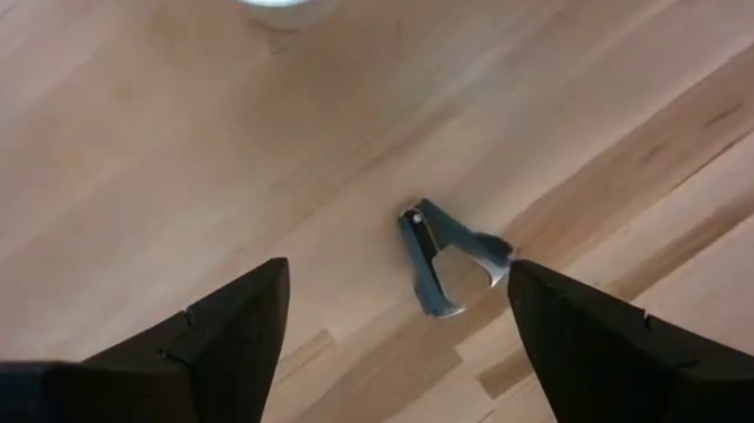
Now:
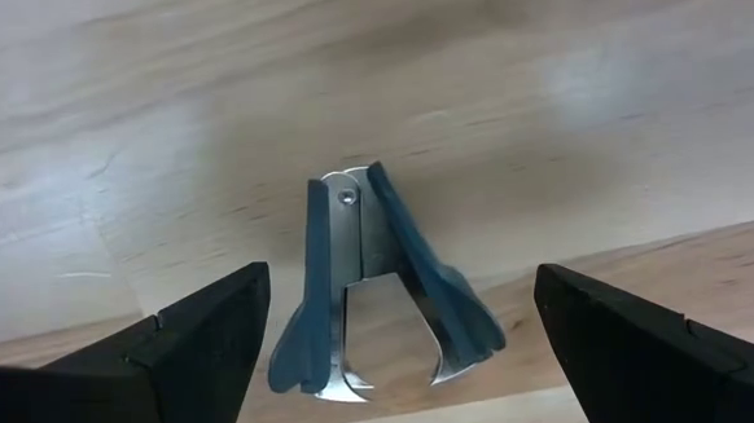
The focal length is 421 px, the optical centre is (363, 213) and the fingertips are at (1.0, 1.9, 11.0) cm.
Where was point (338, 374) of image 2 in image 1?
[447, 307]
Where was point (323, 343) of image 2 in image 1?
[434, 293]
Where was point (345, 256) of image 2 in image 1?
[426, 246]
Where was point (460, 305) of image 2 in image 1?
[489, 245]
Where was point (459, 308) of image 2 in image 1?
[489, 247]
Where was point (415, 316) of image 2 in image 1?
[474, 260]
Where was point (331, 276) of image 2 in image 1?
[424, 258]
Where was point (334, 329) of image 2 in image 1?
[436, 285]
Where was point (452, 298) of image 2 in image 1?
[484, 243]
